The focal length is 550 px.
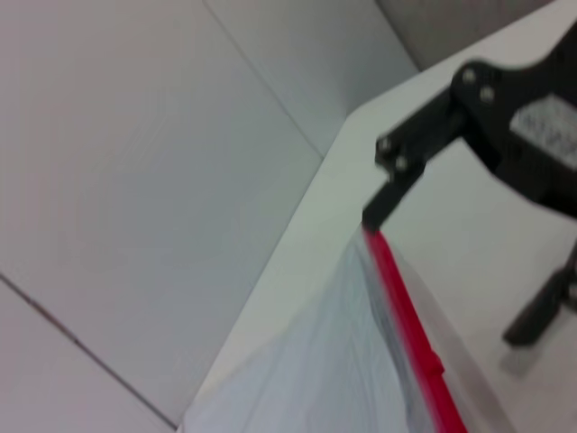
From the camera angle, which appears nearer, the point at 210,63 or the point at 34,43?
the point at 34,43

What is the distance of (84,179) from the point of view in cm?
45.6

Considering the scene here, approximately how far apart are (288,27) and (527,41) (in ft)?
0.912

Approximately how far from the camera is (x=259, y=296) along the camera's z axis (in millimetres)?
539

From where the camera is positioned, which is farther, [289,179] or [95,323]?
[289,179]

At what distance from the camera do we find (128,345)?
454 mm

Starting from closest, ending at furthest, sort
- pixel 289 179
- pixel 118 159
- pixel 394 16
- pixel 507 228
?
pixel 507 228, pixel 118 159, pixel 289 179, pixel 394 16

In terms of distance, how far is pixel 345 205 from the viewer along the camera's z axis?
558mm

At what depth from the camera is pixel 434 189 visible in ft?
1.527

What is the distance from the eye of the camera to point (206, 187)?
54.7 cm

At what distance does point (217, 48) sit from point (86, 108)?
0.180 m

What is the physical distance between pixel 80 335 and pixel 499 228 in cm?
31.7

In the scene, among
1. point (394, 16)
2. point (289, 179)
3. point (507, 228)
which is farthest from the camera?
point (394, 16)

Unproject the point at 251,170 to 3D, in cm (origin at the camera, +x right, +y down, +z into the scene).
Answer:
(-3.3, -5.3, 59.8)

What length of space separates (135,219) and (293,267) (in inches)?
6.06

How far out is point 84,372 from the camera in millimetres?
425

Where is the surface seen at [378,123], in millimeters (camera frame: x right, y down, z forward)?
(118, -118, 677)

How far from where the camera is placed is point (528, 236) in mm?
343

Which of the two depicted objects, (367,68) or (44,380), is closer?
(44,380)

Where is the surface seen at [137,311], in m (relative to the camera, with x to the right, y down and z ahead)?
(-0.122, 0.079, 0.466)

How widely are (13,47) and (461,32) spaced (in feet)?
2.063

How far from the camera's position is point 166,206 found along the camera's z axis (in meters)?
0.508

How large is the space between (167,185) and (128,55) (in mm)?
123
